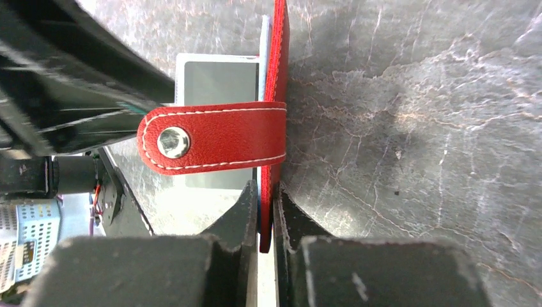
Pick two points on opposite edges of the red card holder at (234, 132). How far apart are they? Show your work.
True size ≈ 4.8 cm
Edge pixels: (141, 122), (285, 126)
Size in pixels = √((285 − 141)² + (126 − 122)²) = 144 px
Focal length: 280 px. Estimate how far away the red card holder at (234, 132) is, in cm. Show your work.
Distance = focal length × true size / size in pixels = 280 × 4.8 / 144 = 9.3 cm
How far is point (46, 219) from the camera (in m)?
0.690
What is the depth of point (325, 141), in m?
0.167
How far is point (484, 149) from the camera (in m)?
0.114
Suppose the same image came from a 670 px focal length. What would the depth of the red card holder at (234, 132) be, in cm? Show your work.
Distance = focal length × true size / size in pixels = 670 × 4.8 / 144 = 22.3 cm
